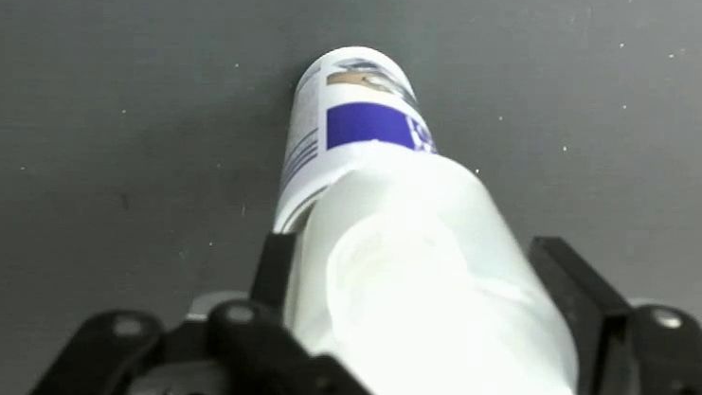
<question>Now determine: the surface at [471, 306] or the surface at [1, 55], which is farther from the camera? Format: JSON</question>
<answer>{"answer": "surface at [1, 55]"}</answer>
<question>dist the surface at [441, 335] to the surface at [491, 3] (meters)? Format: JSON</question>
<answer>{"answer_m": 0.242}</answer>
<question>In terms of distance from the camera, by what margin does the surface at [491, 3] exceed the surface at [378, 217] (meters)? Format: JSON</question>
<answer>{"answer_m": 0.190}</answer>
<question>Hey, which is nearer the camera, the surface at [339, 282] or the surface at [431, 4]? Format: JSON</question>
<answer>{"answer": "surface at [339, 282]"}</answer>
